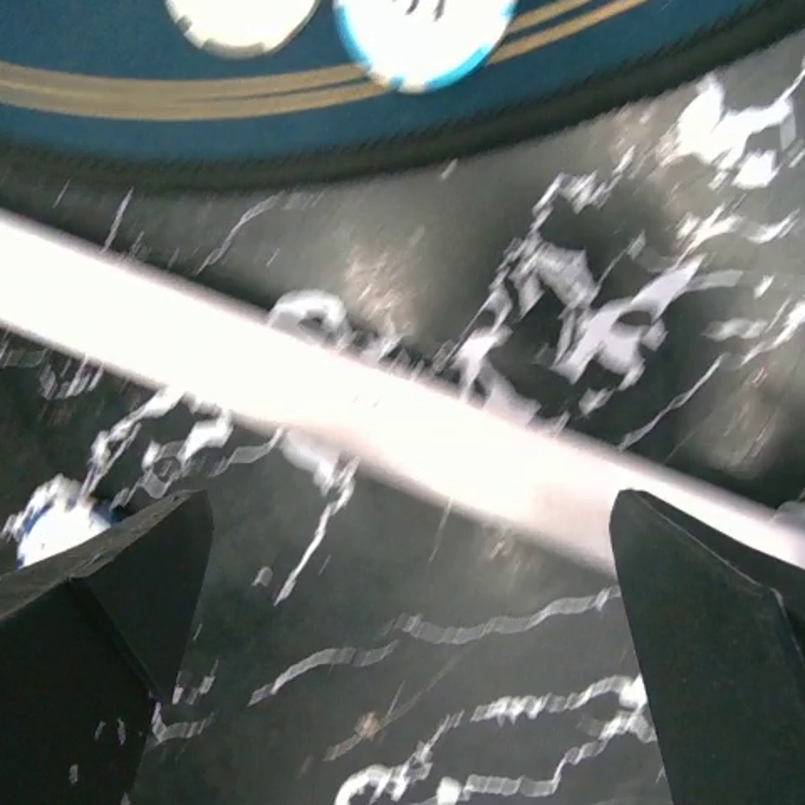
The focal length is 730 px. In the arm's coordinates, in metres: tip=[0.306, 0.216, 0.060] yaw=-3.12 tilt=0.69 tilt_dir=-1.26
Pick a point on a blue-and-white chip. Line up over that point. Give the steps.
Blue-and-white chip: pixel (420, 42)
Spot straight below the gripper: (430, 471)
Error right in the image: about -0.006 m
Error up in the image: about 0.096 m
Image right, in the arm's axes = (cos(yaw), sin(yaw)) = (cos(-3.12), sin(-3.12)) = (-1.000, -0.022)
Image up, in the arm's axes = (-sin(yaw), cos(yaw)) = (0.022, -1.000)
Move = error right * image right + error up * image up = -0.006 * (-1.000, -0.022) + 0.096 * (0.022, -1.000) = (0.008, -0.096) m
Target = tip + move = (0.306, 0.216) + (0.008, -0.096) = (0.314, 0.120) m
Distance to move = sqrt(0.008^2 + (-0.096)^2) = 0.096 m
Already lined up (within 0.02 m)? 0.096 >= 0.02, so no
